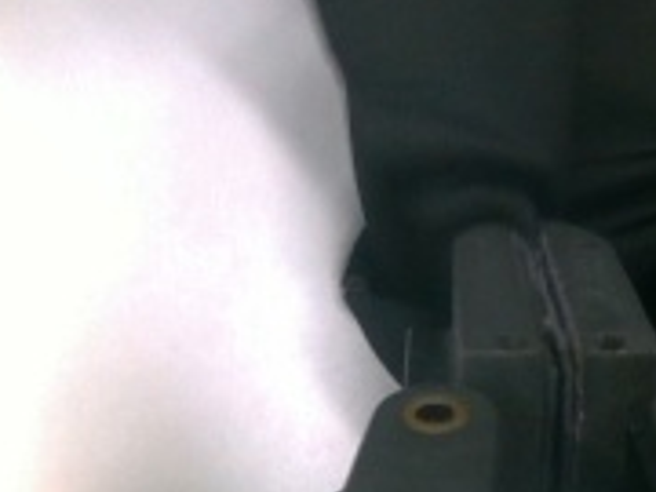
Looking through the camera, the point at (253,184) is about 6.7 in away.
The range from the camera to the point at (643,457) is 2.7 in.
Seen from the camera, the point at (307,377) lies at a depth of 5.7 in.
